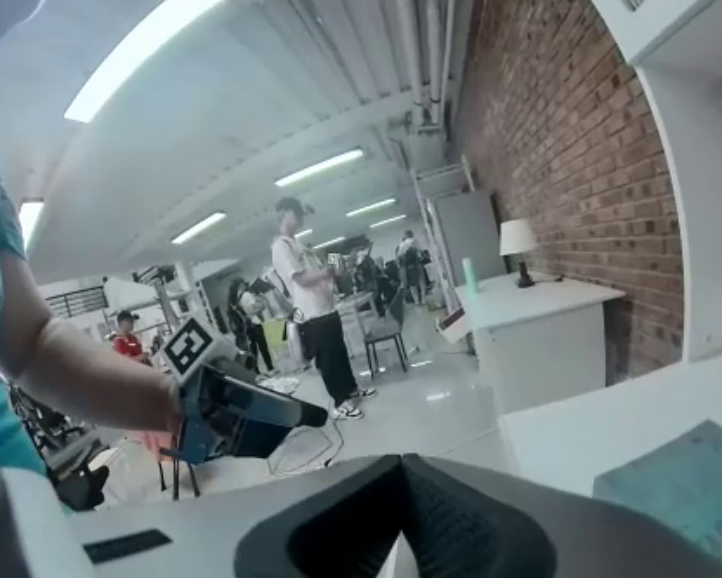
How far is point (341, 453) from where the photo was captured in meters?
1.503

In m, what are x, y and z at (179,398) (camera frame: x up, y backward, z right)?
(-0.109, -0.245, -0.199)

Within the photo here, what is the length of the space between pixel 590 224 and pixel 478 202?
4.547 ft

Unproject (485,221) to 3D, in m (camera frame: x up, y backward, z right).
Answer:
(0.627, -2.155, 1.073)

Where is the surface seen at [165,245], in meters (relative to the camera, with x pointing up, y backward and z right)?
(0.846, -4.242, -3.441)

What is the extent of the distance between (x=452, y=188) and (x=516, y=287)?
80.62 inches

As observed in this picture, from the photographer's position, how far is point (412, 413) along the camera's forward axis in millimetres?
1714

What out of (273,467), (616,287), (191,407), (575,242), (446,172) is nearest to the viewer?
(191,407)

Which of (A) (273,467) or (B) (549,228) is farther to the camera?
(A) (273,467)

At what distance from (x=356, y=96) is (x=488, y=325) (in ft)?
9.356

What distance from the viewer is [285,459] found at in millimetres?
1633

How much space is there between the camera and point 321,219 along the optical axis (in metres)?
4.500

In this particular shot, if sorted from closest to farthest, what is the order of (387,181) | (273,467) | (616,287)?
1. (616,287)
2. (273,467)
3. (387,181)

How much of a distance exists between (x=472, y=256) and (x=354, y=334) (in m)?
1.392

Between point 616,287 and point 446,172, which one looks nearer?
point 616,287

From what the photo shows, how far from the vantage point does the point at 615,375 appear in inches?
30.91

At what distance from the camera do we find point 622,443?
0.608 ft

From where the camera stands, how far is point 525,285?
1.228m

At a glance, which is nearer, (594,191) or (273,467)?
(594,191)

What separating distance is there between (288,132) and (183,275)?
3582 mm

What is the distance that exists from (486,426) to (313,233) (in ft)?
13.255

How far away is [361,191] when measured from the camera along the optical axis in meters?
4.256

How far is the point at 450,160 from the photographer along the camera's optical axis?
355.0 cm
